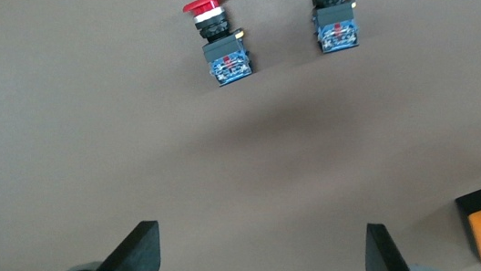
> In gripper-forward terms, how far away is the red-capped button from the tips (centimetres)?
15.4 cm.
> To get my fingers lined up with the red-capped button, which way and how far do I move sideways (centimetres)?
Left by 5.8 cm.
